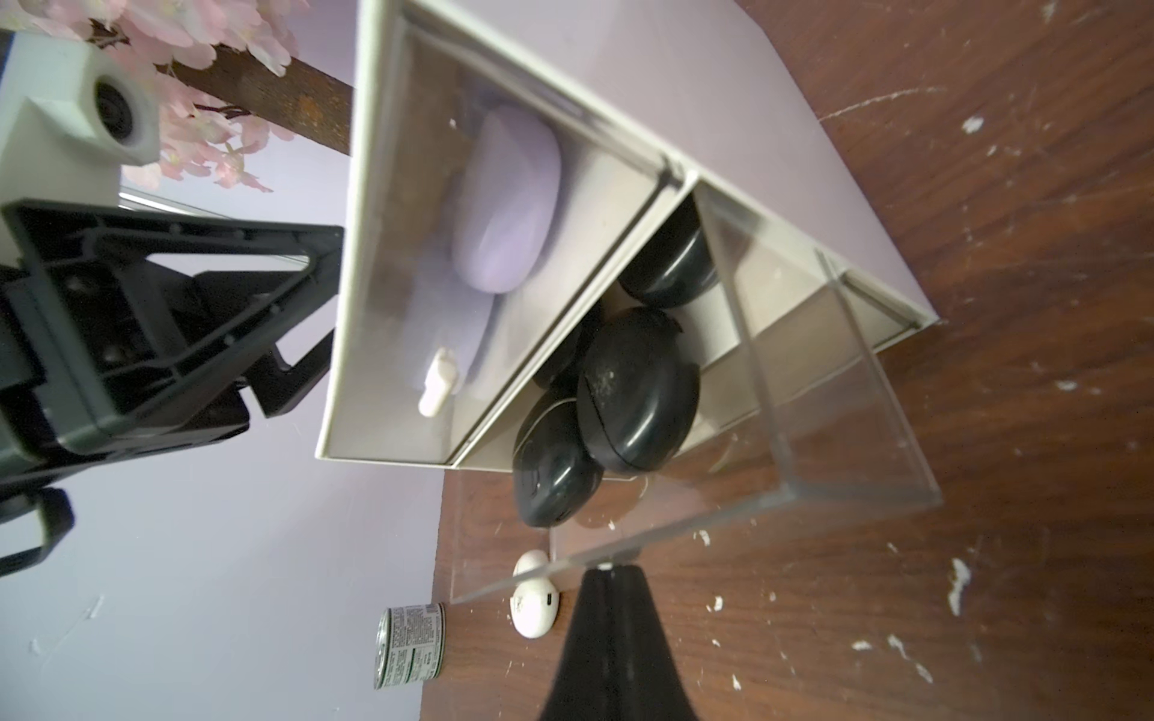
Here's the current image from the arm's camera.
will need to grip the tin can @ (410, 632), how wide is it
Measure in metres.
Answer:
Best guess: 0.069 metres.
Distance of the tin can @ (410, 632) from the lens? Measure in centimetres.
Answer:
44.8 centimetres, roughly.
